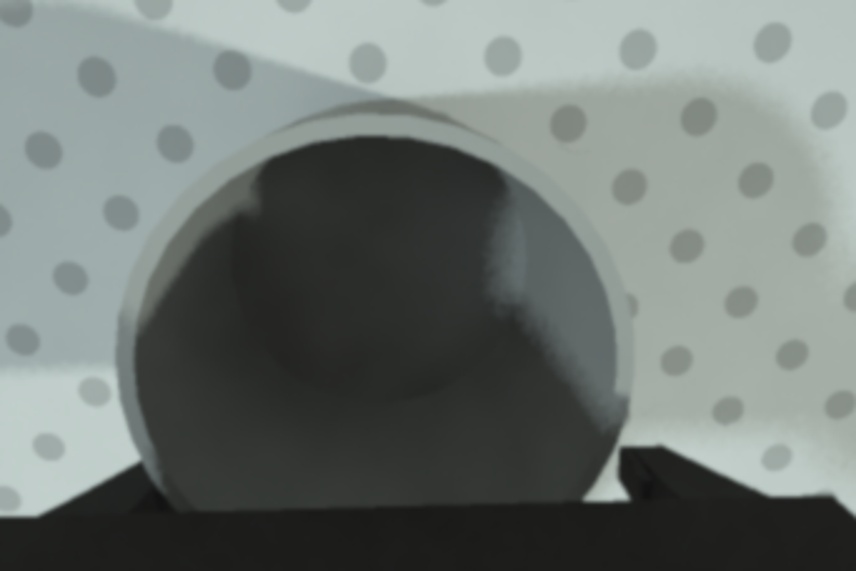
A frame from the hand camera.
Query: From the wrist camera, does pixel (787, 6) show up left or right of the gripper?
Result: right
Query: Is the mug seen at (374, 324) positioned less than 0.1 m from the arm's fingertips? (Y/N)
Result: Y
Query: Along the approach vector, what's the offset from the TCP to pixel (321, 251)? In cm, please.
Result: 5.3 cm
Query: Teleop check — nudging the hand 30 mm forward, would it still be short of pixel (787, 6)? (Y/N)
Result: Y
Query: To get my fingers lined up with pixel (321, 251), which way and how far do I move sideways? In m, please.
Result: left by 0.022 m
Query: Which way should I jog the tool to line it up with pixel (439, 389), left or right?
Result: right
